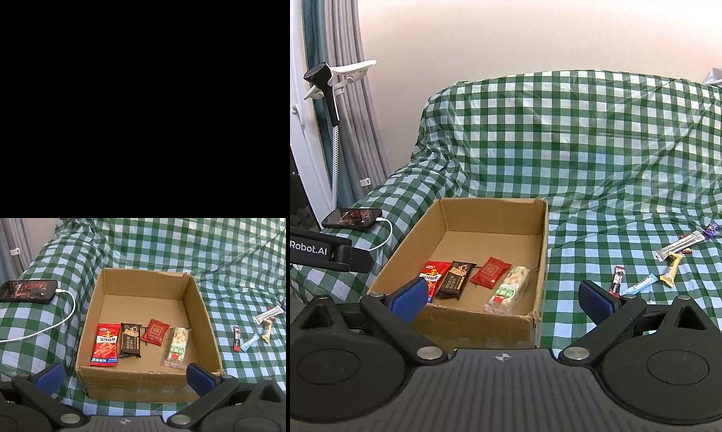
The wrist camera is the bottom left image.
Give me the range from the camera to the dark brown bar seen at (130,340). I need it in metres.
0.465 metres

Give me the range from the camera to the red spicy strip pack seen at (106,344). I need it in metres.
0.461 metres

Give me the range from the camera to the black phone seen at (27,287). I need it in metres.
0.408 metres

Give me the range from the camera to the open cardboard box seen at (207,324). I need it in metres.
0.405 metres

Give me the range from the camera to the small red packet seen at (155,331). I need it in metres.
0.494 metres

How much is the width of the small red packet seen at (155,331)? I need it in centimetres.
5.0 centimetres

